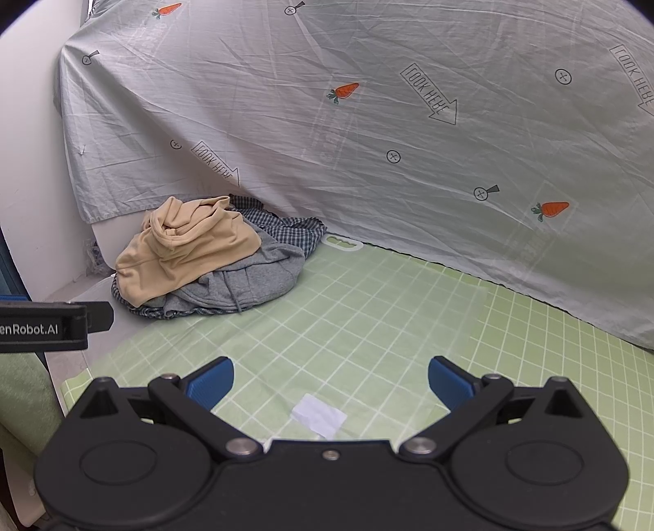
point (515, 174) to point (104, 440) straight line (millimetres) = 592
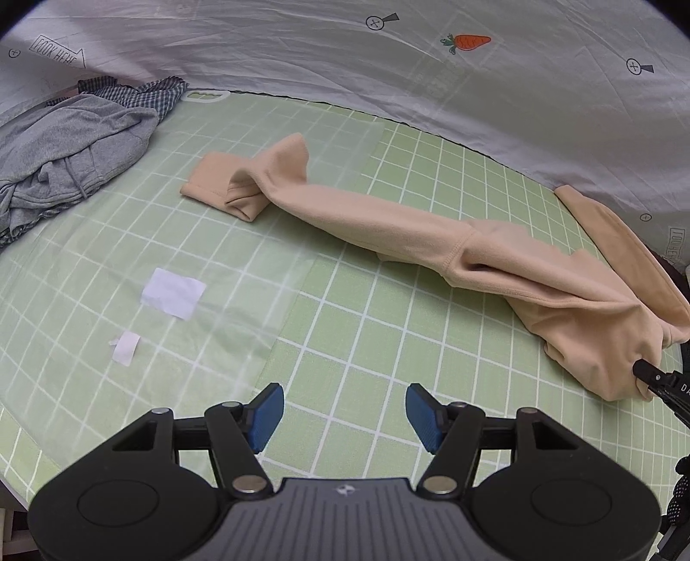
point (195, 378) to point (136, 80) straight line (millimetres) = 588
